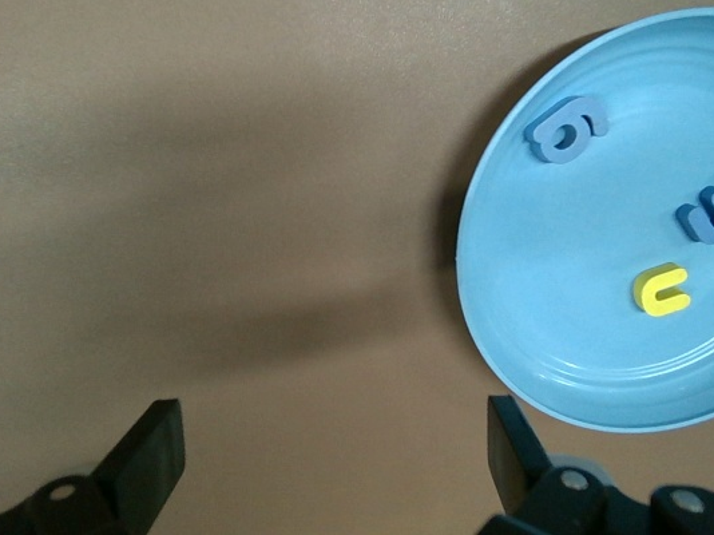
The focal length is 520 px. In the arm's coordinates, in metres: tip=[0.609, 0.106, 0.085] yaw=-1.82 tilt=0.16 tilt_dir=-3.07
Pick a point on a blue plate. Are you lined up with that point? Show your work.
Blue plate: pixel (693, 86)
Going straight down, the gripper lands at: (336, 292)
Gap right in the picture ≈ 0.160 m
Gap up in the picture ≈ 0.096 m
Picture right, in the arm's axes = (cos(yaw), sin(yaw)) = (cos(-1.82), sin(-1.82)) = (-0.247, -0.969)
Picture up, in the arm's axes = (-sin(yaw), cos(yaw)) = (0.969, -0.247)
Move = gap right · picture right + gap up · picture up = 0.160 · (-0.247, -0.969) + 0.096 · (0.969, -0.247) = (0.054, -0.179) m
Goal = tip + move = (0.609, 0.106) + (0.054, -0.179) = (0.663, -0.073) m
Length of the move = √(0.054² + (-0.179)²) = 0.187 m
Lined up (within 0.02 m)? 0.187 ≥ 0.02, so no
